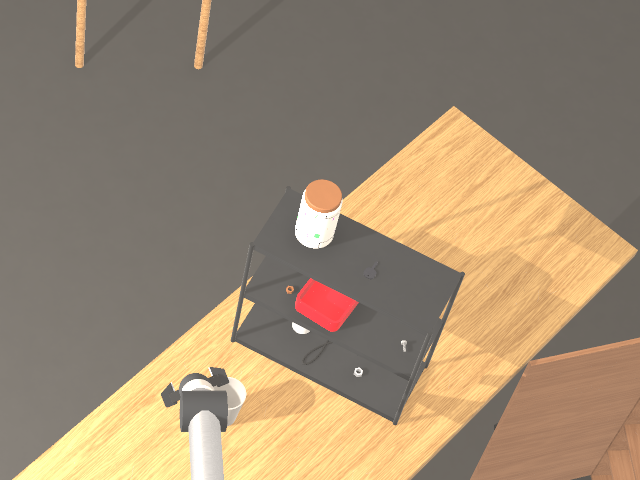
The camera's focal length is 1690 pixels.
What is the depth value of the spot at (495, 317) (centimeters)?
421 centimeters
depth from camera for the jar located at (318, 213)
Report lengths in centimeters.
362 centimeters
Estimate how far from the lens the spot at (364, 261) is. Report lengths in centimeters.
373 centimeters
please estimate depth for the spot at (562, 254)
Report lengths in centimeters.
434 centimeters
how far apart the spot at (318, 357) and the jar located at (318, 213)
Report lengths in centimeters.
55 centimeters
